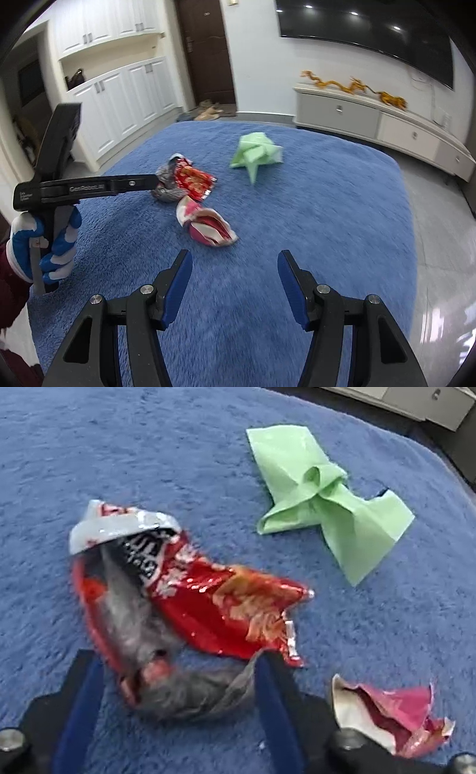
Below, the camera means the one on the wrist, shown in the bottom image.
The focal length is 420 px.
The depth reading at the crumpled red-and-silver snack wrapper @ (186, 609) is 6.3 in.
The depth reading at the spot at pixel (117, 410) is 9.6 in.
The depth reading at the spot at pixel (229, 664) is 6.7 in.
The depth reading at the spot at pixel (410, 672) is 8.2 in.
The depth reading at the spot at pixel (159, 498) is 8.3 in.
